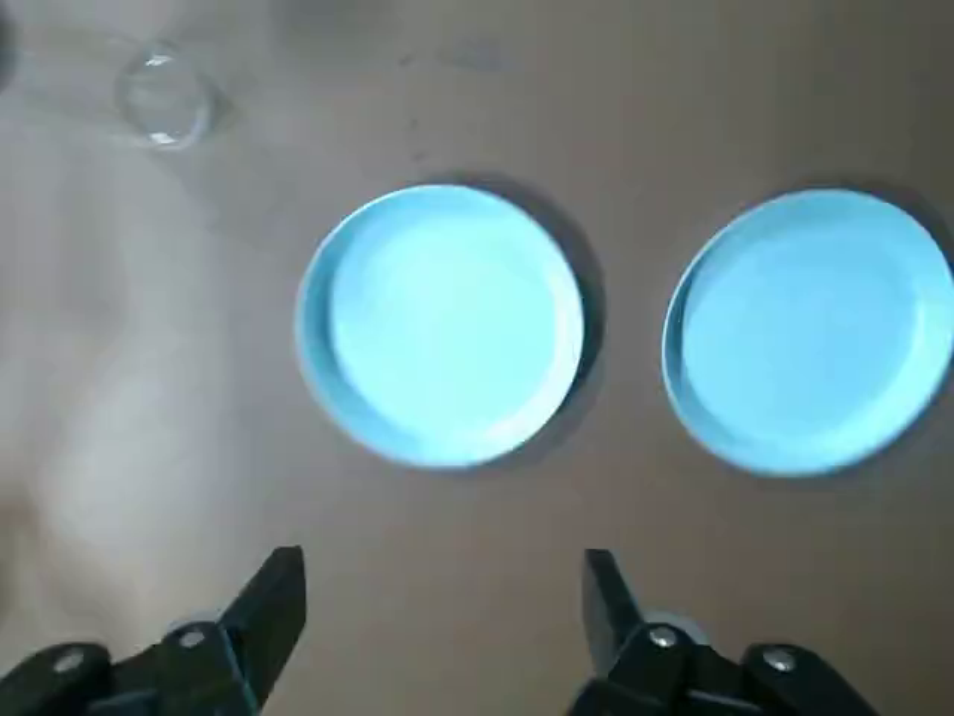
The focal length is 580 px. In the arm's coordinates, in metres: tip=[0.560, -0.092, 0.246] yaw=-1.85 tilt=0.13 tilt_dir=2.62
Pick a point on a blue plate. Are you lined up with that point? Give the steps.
Blue plate: pixel (438, 312)
Going straight down, the gripper lands at: (478, 354)
Offset right in the image ≈ -0.027 m
Offset up in the image ≈ 0.030 m
Image right, in the arm's axes = (cos(yaw), sin(yaw)) = (cos(-1.85), sin(-1.85)) = (-0.276, -0.961)
Image up, in the arm's axes = (-sin(yaw), cos(yaw)) = (0.961, -0.276)
Move = offset right · image right + offset up · image up = -0.027 · (-0.276, -0.961) + 0.030 · (0.961, -0.276) = (0.036, 0.018) m
Target = tip + move = (0.560, -0.092) + (0.036, 0.018) = (0.596, -0.074) m
Length of the move = √(0.036² + 0.018²) = 0.040 m
Lined up (within 0.02 m)? 0.040 ≥ 0.02, so no
